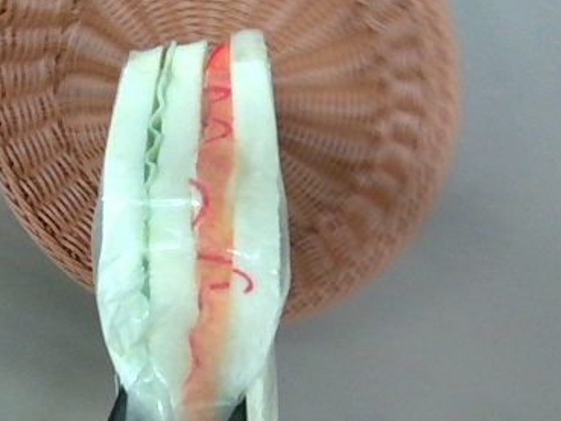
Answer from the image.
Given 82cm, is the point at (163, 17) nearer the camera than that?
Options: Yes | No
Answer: Yes
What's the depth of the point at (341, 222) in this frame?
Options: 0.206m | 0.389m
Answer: 0.389m
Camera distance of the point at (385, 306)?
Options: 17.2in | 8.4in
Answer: 17.2in
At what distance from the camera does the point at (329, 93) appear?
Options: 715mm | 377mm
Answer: 377mm
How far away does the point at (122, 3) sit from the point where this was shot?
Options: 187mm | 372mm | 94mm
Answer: 372mm
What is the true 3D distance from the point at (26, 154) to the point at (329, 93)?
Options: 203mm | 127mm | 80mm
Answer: 203mm
